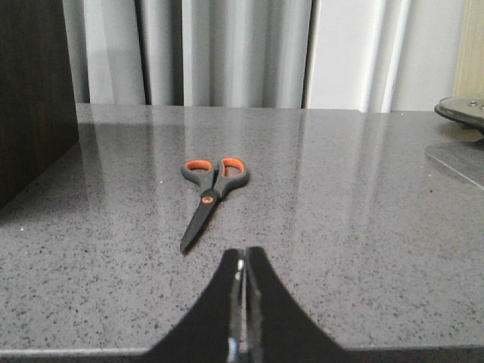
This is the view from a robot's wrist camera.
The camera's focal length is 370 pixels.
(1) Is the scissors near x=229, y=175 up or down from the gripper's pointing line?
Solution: Down.
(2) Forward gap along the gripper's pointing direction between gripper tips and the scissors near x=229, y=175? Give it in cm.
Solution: About 31.0 centimetres.
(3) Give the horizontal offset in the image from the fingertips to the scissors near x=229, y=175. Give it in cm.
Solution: 1.4 centimetres to the left.
